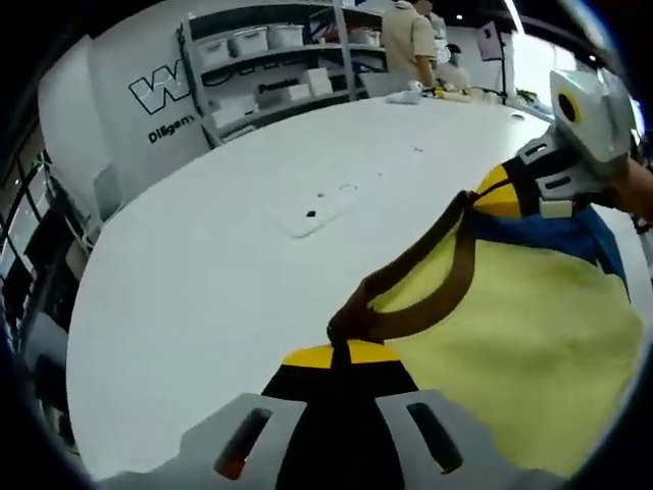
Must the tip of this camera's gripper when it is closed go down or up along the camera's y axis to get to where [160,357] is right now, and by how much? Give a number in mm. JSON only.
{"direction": "down", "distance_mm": 46}

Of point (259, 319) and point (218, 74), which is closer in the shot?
point (259, 319)

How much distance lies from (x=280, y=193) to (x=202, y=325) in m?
0.186

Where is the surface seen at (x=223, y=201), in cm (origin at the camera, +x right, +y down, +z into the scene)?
(-15.8, -6.4, 28.8)

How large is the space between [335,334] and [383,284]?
0.160ft

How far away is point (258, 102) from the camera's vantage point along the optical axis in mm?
1906

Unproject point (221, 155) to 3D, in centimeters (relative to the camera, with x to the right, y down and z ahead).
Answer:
(-29.2, -24.0, 49.4)

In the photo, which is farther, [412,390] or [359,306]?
[359,306]

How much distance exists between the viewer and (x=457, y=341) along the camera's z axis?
10.6 centimetres

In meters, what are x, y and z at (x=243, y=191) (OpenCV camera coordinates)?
(-0.130, -0.080, 0.297)

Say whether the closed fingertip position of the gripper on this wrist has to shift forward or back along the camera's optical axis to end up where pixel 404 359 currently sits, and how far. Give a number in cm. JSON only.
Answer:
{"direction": "back", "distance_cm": 1.9}

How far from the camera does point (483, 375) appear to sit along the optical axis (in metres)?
0.086

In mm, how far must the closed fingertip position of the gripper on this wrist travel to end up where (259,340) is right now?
49

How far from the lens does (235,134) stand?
137.5 cm

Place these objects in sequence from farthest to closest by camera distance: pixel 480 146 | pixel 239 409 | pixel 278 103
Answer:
1. pixel 278 103
2. pixel 480 146
3. pixel 239 409

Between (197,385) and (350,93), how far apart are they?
8.158 feet

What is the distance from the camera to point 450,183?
235 mm

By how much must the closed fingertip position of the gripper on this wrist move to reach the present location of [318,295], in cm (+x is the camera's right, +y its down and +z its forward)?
(-0.6, -1.4, 3.0)

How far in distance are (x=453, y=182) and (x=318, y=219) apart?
7.00 inches

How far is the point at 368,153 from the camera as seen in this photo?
0.325 metres

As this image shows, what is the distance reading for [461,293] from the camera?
12.6 cm

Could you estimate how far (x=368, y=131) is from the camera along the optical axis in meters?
0.425

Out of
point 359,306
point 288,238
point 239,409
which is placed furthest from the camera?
point 288,238

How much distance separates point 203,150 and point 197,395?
232.8 cm

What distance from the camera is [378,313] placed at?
0.129m

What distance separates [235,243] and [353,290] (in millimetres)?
135

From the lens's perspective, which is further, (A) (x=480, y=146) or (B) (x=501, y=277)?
(A) (x=480, y=146)
